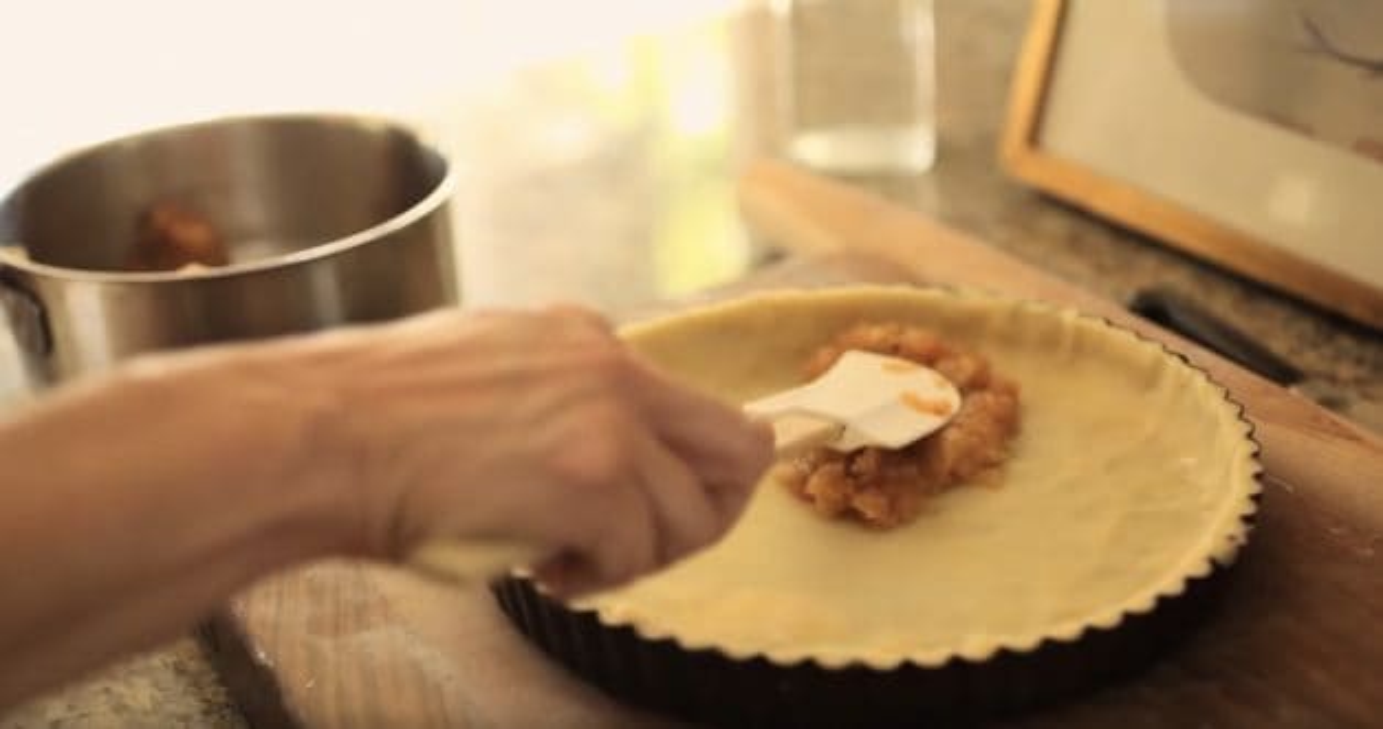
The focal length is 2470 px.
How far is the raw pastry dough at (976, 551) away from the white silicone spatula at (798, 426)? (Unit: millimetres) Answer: 63 millimetres.
